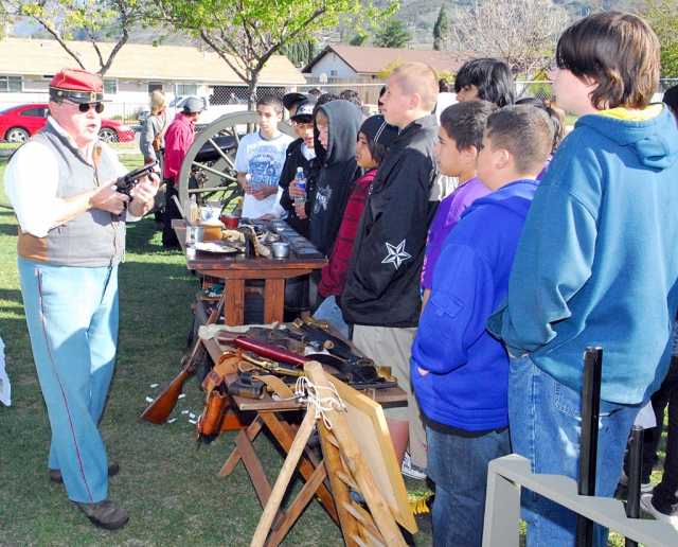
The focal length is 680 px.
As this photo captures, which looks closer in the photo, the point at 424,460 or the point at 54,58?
the point at 424,460

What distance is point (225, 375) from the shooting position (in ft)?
9.50

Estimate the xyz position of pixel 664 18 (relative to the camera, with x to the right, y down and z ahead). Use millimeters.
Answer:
(13008, -10173, 27078)

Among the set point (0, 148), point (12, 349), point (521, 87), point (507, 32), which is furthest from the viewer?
point (507, 32)

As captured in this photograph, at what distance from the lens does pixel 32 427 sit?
413cm

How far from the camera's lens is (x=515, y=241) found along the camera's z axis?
218 cm

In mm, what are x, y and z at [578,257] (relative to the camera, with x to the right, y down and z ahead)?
(623, -43, 1760)

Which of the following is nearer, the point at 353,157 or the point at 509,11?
the point at 353,157

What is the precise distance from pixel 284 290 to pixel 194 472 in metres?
1.28

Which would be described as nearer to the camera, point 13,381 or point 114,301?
point 114,301

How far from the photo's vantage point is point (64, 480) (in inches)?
127

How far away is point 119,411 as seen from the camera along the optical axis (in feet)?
14.4

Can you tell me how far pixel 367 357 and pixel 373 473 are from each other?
2.28 feet

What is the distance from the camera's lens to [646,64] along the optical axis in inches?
71.3

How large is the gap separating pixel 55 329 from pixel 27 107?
23.4 m

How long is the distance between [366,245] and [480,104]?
0.81 metres

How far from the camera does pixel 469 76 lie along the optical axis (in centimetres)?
394

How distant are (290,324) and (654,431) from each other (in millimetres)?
1902

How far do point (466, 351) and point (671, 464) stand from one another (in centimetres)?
156

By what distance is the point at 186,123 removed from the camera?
27.9 ft

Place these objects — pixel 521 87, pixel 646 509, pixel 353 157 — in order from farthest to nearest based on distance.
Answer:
pixel 521 87
pixel 353 157
pixel 646 509

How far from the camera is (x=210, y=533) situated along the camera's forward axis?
3.17m

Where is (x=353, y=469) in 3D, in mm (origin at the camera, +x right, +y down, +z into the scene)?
(52, 712, 2471)
